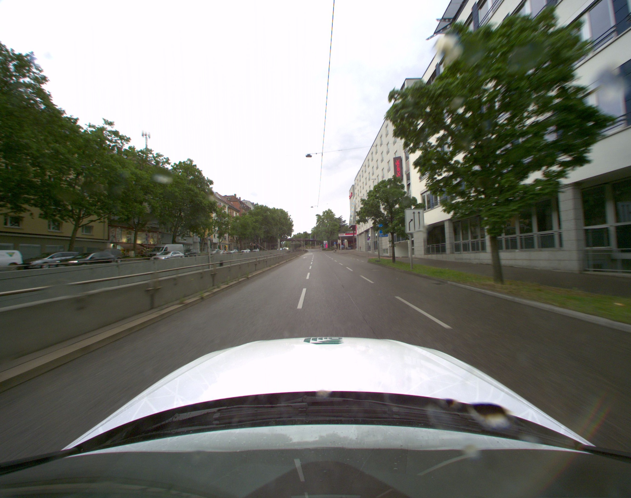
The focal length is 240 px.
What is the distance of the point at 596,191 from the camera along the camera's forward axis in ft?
42.7

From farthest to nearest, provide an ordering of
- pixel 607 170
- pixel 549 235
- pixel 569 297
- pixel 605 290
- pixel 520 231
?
pixel 520 231 > pixel 549 235 > pixel 607 170 > pixel 605 290 > pixel 569 297

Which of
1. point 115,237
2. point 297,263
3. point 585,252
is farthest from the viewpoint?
point 115,237

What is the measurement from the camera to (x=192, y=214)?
4635cm

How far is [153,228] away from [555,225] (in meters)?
58.9

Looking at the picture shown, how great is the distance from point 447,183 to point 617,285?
20.6 ft

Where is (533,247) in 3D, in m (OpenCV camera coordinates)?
(11.73, -0.01, 12.97)

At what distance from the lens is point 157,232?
48750 mm

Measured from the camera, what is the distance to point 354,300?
6.78m

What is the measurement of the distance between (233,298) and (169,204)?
121 feet

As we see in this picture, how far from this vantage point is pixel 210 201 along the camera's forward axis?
43.8 metres

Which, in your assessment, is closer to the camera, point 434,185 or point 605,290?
point 605,290

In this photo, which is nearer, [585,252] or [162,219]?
[585,252]

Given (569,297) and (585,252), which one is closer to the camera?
(569,297)

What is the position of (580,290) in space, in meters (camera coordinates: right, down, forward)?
(7.74, 1.25, 7.01)

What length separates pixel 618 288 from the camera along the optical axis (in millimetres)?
7148

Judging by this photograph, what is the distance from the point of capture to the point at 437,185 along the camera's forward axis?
35.5 feet

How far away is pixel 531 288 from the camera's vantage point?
7.70m

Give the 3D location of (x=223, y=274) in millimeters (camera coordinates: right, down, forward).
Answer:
(-4165, 1141, 10247)

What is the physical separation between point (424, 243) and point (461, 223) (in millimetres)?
4266

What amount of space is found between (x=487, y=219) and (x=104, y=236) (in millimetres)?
49393

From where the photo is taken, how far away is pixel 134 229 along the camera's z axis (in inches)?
1474

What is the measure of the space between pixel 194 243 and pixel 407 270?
6373 cm
